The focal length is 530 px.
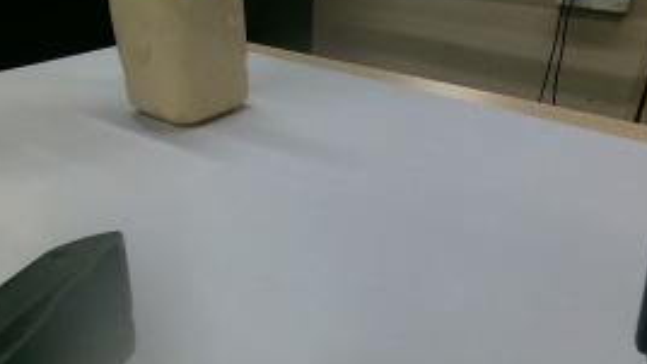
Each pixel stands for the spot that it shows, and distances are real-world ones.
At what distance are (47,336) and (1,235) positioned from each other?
0.257m

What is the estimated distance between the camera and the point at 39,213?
0.304 meters

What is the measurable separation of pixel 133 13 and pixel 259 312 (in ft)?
0.858

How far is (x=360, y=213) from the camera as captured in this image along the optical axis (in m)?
0.300

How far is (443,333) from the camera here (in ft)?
0.698

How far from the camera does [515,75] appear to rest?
1.497 meters

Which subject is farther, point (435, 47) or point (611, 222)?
point (435, 47)

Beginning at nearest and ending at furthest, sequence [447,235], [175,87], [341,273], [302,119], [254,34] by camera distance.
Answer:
[341,273] → [447,235] → [175,87] → [302,119] → [254,34]

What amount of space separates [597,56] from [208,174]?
52.07 inches

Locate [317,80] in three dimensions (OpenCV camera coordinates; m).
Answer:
(-0.005, -0.099, 0.523)

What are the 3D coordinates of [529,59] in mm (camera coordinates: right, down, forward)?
(572, -339, 1457)

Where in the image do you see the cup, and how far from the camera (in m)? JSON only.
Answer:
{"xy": [179, 42], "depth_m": 0.385}

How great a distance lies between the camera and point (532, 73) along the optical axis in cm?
146.9

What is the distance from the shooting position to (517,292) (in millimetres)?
235

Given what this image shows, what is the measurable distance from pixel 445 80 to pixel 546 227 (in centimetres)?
140.0

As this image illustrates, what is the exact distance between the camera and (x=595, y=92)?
139.6 centimetres

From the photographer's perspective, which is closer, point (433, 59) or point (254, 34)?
point (254, 34)

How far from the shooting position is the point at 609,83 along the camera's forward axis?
4.488ft
